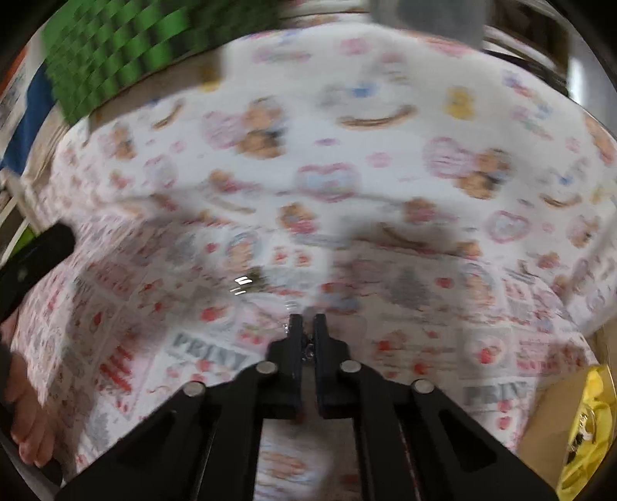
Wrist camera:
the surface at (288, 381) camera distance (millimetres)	76
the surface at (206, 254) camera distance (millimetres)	173
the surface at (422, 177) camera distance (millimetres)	118
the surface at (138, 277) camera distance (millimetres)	162
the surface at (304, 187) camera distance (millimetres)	143
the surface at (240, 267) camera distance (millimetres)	162
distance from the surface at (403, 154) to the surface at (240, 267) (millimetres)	127
